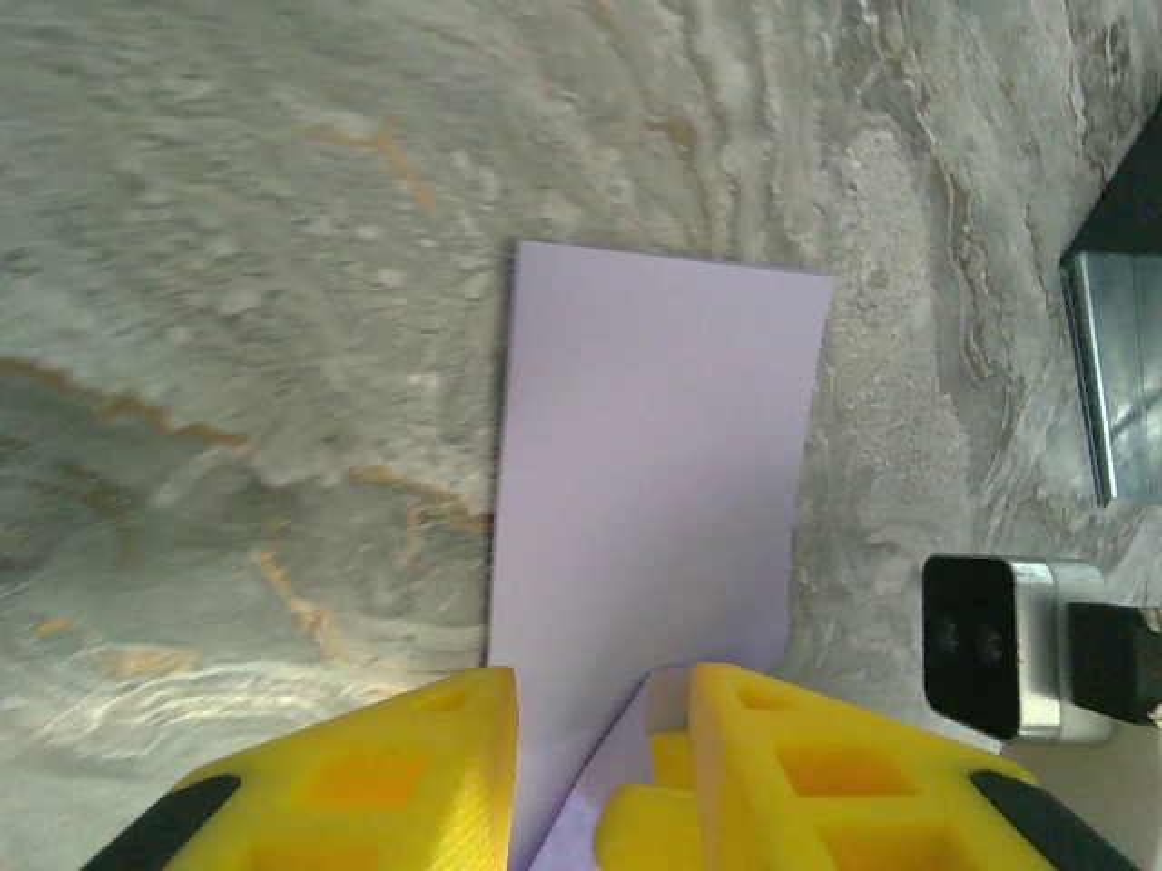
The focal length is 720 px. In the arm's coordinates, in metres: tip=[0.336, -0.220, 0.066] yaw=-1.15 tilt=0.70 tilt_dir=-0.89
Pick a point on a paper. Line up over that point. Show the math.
Paper: at (659, 380)
Spot straight below the gripper: (424, 568)
Error right in the image ≈ 0.057 m
Error up in the image ≈ 0.027 m
Image right, in the arm's axes = (cos(yaw), sin(yaw)) = (cos(-1.15), sin(-1.15)) = (0.408, -0.913)
Image up, in the arm's axes = (-sin(yaw), cos(yaw)) = (0.913, 0.408)
Move = error right × image right + error up × image up = 0.057 × (0.408, -0.913) + 0.027 × (0.913, 0.408) = (0.048, -0.041) m
Goal = tip + move = (0.336, -0.220) + (0.048, -0.041) = (0.384, -0.261) m
Distance to move = √(0.048² + (-0.041)²) = 0.063 m
Lined up before moving (within 0.02 m)? 0.063 ≥ 0.02, so no
